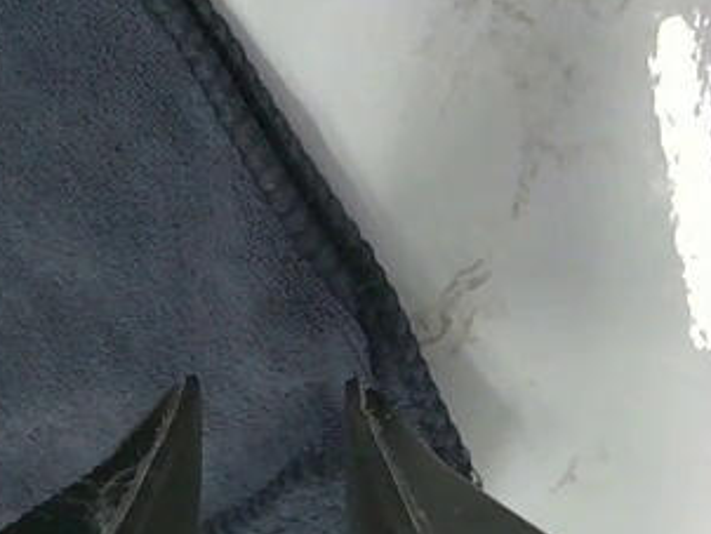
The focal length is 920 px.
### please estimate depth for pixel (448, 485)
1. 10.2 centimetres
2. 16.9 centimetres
1

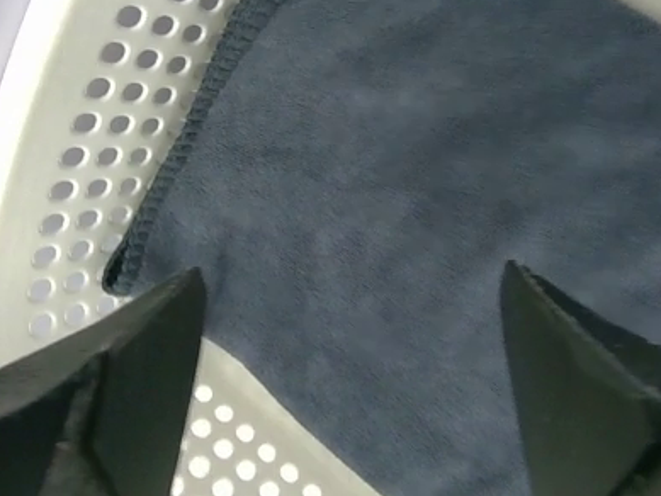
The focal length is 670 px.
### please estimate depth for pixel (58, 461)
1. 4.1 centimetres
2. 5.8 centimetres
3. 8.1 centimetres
3

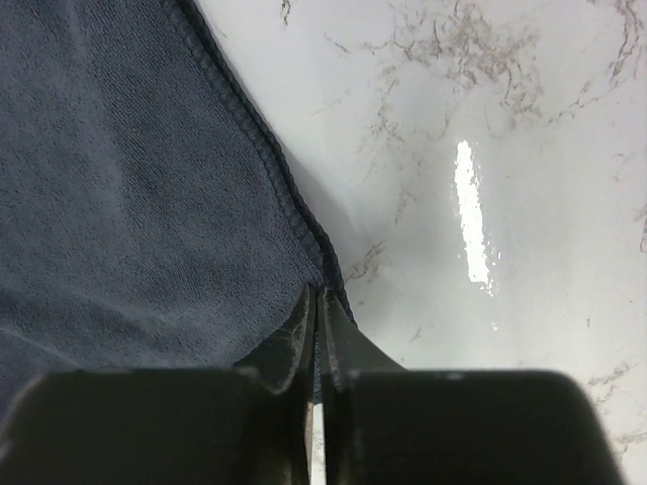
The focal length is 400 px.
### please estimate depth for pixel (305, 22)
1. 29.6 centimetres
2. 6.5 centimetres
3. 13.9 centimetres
3

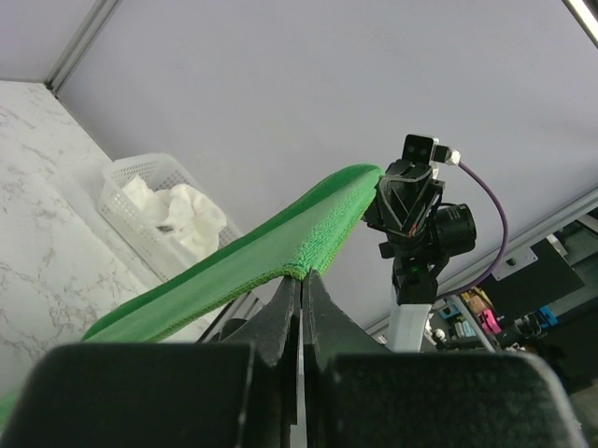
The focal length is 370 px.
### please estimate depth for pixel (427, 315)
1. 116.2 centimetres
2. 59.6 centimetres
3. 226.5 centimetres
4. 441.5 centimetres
2

